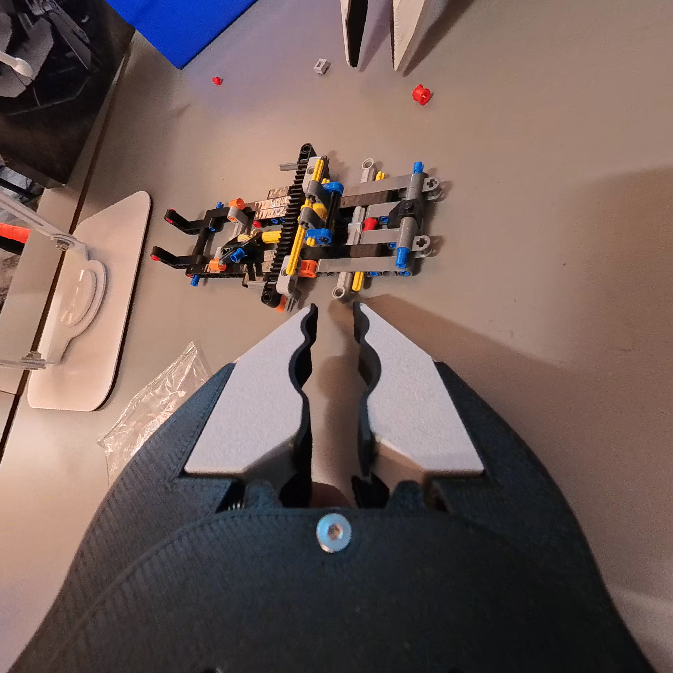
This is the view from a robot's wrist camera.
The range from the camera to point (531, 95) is 0.14 metres.
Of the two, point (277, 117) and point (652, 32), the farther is point (277, 117).
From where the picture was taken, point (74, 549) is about 0.22 metres away.
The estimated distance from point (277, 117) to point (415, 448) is 0.27 metres.
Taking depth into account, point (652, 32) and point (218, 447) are 0.23 metres apart.
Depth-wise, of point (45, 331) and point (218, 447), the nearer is point (218, 447).
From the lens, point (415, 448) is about 0.07 metres away.
